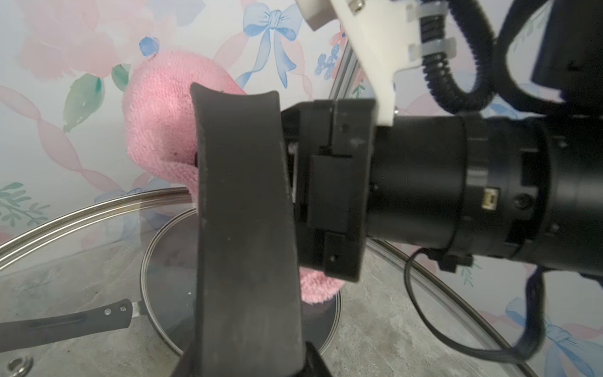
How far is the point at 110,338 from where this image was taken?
383 mm

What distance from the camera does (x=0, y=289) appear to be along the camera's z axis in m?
0.373

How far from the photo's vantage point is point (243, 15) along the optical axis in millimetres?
500

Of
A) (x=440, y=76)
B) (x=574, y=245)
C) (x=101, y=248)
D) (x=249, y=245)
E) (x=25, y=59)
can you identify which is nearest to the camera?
(x=249, y=245)

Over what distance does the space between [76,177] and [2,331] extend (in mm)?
241

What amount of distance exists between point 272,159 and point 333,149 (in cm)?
2.9

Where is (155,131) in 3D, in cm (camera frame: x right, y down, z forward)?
(-8.7, -3.1, 16.0)

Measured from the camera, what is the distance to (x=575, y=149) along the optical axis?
0.116 metres

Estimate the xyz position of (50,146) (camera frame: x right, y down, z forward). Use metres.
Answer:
(-0.370, -0.058, 0.373)

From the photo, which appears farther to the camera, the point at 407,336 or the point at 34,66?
the point at 407,336

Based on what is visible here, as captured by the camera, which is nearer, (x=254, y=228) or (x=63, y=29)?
(x=254, y=228)

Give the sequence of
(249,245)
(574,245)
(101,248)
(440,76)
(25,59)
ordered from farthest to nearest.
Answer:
(101,248) > (25,59) > (440,76) > (574,245) > (249,245)

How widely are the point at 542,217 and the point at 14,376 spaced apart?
1.716ft

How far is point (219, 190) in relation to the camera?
0.304ft

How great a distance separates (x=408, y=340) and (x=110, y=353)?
0.495 meters

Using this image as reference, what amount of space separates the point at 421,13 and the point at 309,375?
0.136 meters

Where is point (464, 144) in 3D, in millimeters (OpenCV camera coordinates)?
(60, -16, 123)

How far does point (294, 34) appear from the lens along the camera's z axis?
0.601m

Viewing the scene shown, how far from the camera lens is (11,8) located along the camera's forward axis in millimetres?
282

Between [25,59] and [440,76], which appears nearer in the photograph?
[440,76]

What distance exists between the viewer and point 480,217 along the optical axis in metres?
0.118

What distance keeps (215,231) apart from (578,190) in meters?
0.118

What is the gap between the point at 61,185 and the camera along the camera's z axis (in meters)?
0.411
